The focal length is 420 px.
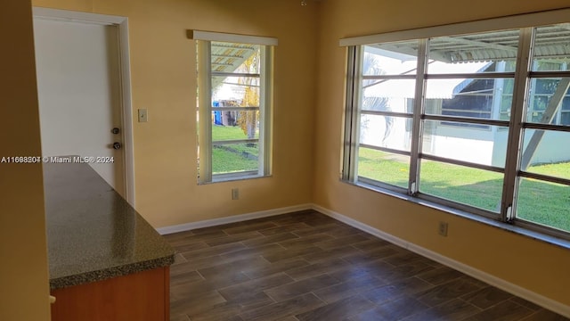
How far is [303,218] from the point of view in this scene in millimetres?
4805

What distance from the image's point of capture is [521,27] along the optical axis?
9.56ft

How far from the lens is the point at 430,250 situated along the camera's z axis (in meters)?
3.71

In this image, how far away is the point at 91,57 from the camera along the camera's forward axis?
3.68 metres

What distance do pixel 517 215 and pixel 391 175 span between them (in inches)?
50.0

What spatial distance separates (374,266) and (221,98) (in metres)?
2.25

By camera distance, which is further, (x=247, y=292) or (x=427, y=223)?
(x=427, y=223)

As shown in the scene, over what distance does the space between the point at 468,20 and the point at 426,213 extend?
1.62m

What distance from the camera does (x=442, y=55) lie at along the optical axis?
11.8 feet

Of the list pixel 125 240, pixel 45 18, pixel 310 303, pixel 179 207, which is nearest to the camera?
pixel 125 240

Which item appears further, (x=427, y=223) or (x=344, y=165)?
(x=344, y=165)

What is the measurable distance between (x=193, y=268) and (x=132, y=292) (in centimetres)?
211

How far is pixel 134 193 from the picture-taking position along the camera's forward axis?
3988 millimetres

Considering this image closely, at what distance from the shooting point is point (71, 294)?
1.25 m

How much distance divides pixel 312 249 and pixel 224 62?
2.07 metres

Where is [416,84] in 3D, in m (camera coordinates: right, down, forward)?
(1.18, -0.68, 3.81)

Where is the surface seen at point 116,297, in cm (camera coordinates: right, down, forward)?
(-53, 43, 134)

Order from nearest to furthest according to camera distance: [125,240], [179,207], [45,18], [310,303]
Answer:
[125,240] < [310,303] < [45,18] < [179,207]

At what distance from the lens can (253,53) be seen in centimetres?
457

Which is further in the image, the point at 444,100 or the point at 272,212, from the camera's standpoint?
the point at 272,212

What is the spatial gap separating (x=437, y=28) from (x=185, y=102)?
2.38m

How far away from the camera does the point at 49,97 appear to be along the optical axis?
3.52 m

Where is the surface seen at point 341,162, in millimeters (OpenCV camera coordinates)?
(626, 25, 4695)
